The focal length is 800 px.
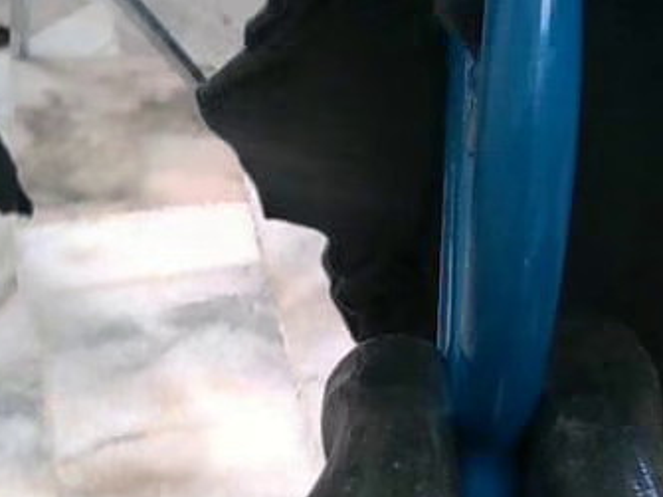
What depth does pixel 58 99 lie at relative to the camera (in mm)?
1290

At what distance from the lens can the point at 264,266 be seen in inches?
40.74

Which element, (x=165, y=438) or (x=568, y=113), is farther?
(x=165, y=438)

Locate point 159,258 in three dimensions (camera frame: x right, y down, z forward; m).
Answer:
(-0.218, 0.016, 1.063)

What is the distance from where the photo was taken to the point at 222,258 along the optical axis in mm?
1050

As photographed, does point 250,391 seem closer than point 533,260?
No

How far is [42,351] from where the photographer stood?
0.995 meters

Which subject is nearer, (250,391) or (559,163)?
(559,163)

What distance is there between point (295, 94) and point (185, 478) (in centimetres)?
77.5

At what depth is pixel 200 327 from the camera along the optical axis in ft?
3.234

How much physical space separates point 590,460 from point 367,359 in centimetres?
2.7

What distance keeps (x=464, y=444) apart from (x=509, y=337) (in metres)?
0.012

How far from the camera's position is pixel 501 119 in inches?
2.64

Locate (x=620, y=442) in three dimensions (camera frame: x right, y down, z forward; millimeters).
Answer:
(24, 16, 64)

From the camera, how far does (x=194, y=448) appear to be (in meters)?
0.882

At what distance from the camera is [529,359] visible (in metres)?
0.071

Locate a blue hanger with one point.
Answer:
(509, 151)

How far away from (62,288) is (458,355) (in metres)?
1.039
